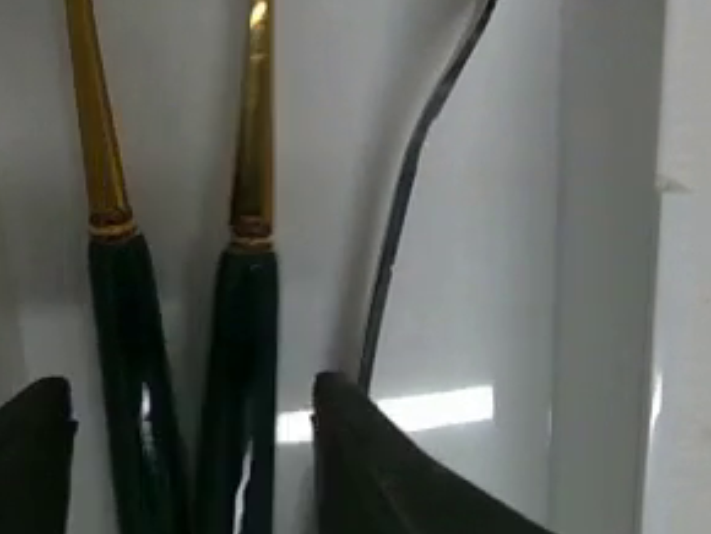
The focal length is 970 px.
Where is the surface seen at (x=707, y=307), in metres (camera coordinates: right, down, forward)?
(0.068, 0.008, 0.198)

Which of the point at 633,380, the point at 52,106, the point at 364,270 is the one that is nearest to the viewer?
the point at 52,106

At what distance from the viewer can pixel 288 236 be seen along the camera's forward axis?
17.3 cm

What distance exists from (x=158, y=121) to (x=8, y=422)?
0.211ft

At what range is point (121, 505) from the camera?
175mm

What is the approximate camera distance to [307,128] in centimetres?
16.8

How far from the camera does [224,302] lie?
0.17m

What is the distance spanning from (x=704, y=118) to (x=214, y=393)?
10.2cm

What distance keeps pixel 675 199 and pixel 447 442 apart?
6.2 cm

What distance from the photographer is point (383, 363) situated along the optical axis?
0.18 m

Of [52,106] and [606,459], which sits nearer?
[52,106]

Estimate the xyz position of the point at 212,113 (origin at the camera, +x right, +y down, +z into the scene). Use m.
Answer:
(-0.024, -0.026, 0.163)

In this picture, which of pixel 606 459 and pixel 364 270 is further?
pixel 606 459

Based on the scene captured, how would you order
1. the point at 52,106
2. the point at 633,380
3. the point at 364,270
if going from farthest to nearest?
the point at 633,380 → the point at 364,270 → the point at 52,106

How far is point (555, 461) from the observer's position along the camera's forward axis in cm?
19.7

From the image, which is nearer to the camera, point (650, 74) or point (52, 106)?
point (52, 106)

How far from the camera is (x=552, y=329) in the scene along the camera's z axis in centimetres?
18.9

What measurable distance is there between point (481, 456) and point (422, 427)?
0.01 meters

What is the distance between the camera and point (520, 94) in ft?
0.57

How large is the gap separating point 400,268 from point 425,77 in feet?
0.11

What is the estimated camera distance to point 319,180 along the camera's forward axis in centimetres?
17.1

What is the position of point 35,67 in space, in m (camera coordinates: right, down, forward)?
(-0.053, -0.033, 0.155)

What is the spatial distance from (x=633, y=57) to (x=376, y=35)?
0.152 feet
